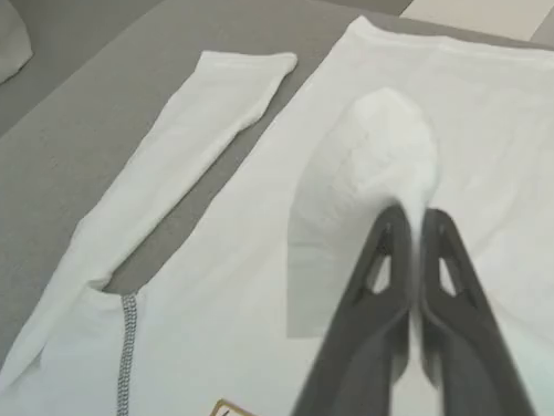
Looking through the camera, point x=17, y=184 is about 51.9 centimetres away.
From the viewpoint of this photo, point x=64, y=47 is 153.4 centimetres away.
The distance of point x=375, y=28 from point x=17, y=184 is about 33.9 centimetres.
